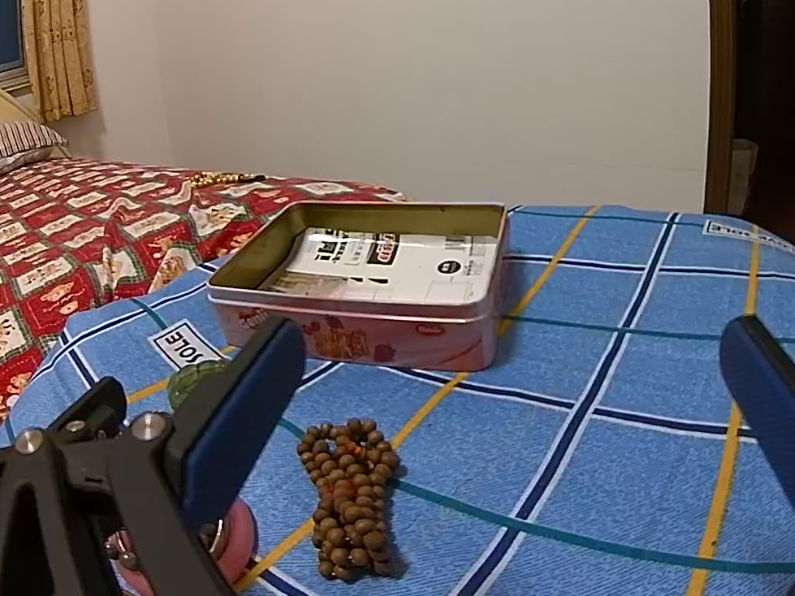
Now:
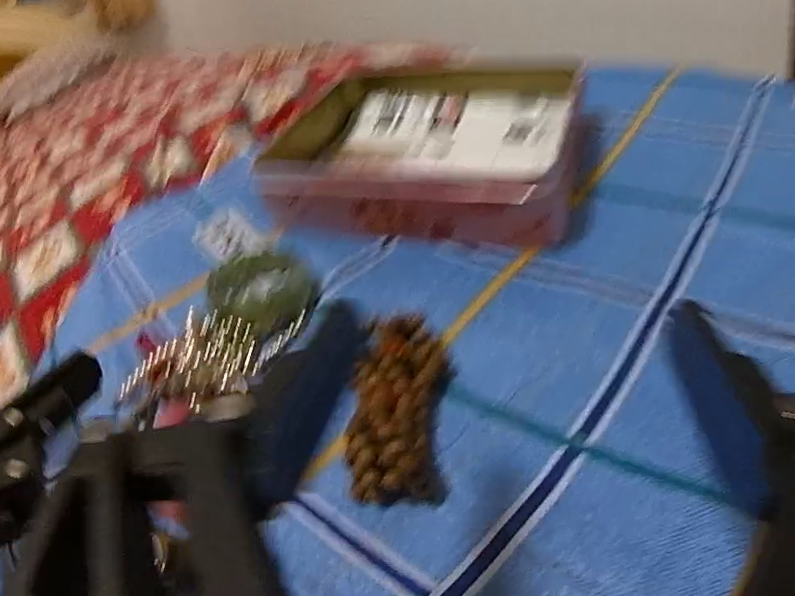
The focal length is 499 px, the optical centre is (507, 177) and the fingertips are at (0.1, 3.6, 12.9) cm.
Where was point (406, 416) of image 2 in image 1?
[367, 503]
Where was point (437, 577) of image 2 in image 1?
out of view
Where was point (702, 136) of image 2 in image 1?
[617, 263]
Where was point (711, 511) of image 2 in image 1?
[641, 568]
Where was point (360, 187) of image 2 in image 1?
[308, 304]
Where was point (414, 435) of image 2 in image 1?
[376, 518]
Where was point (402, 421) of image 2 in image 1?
[364, 506]
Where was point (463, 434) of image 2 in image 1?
[415, 521]
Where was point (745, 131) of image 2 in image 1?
[655, 260]
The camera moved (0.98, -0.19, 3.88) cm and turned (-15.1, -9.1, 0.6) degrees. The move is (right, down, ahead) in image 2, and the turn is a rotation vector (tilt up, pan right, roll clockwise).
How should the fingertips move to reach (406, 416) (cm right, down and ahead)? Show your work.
Match in image 1: (367, 503)
Lens distortion: too large to triangulate
Depth ~ 16.7 cm
Right of the camera ~ -3.8 cm
Down from the camera ~ 8.8 cm
Offset = (right, down, depth) - fingertips = (-3.8, 8.8, 16.7) - (0.1, 3.6, 12.9) = (-3.9, 5.2, 3.8) cm
Between the fingers? no
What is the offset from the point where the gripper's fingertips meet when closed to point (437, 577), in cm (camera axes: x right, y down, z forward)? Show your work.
Match in image 1: out of view, so can't triangulate
Depth ~ 12.1 cm
Right of the camera ~ -2.3 cm
Down from the camera ~ 12.9 cm
Offset = (right, down, depth) - fingertips = (-2.3, 12.9, 12.1) - (0.1, 3.6, 12.9) = (-2.4, 9.3, -0.8) cm
Between the fingers? no
